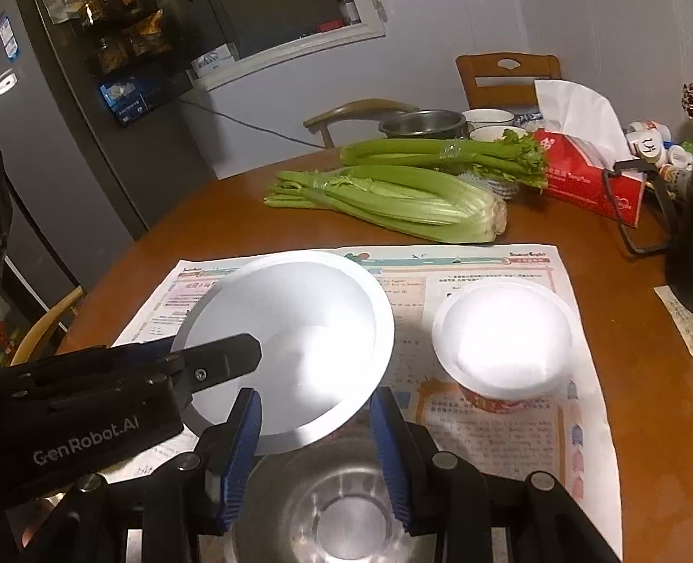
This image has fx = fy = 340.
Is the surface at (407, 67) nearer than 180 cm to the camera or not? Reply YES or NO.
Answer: YES
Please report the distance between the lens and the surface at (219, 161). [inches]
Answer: 56.8 in
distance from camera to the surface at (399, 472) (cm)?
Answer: 7.7 cm
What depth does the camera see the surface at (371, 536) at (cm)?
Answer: 17.1 cm
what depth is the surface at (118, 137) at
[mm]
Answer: 868 mm
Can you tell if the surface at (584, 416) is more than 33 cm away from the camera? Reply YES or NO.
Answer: NO
